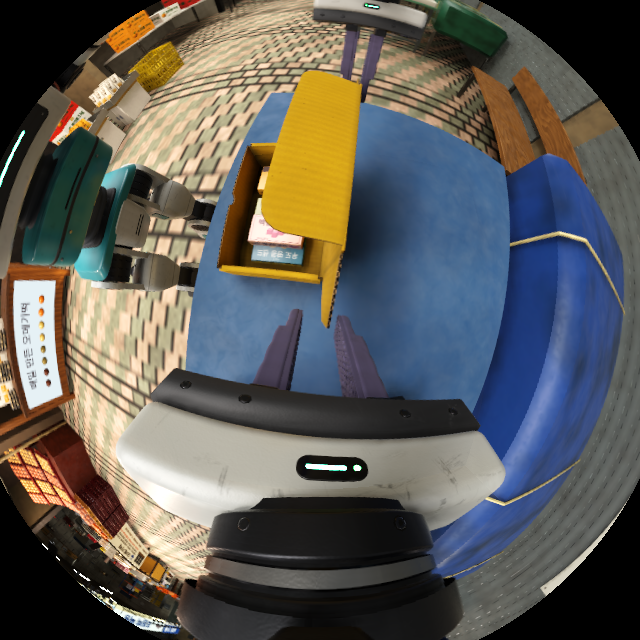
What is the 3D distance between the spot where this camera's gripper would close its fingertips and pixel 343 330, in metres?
0.044

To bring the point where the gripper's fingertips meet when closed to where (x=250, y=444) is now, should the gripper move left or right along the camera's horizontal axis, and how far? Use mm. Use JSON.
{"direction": "left", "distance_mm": 18}

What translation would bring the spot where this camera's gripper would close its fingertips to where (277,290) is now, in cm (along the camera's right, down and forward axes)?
(-7.9, -5.9, 19.0)

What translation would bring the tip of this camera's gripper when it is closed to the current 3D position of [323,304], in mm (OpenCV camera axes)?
(5, -22, 48)

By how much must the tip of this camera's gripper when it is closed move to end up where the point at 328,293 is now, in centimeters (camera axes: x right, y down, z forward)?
(1.0, -3.0, 0.8)

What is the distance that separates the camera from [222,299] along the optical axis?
15.73 inches

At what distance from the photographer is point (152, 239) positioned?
1.129 meters

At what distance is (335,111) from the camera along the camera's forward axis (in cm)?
13.9

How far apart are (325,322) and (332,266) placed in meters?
0.057

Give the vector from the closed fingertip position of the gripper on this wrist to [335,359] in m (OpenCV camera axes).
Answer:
(0.031, 0.073, 0.203)

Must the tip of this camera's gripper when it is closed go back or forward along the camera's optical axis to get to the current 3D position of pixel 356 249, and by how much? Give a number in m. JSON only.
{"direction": "forward", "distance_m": 0.183}

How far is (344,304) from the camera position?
40.2 centimetres

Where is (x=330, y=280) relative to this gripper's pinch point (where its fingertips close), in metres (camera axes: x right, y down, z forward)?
(0.012, -0.043, 0.005)

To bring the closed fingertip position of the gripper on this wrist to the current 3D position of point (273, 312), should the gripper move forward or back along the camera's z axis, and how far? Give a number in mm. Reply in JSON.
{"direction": "forward", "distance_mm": 194}

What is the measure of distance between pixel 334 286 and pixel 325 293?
6.8 centimetres

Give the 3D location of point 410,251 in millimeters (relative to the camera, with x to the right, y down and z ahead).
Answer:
(182, -138, 392)

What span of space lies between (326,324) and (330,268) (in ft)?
0.220

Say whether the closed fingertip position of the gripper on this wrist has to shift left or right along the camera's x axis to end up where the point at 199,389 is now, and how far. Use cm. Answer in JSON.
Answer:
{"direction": "left", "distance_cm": 4.2}

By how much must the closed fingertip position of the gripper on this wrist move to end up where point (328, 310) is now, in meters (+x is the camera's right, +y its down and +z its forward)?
(0.009, -0.012, -0.010)

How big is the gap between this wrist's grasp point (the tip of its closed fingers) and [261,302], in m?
0.225
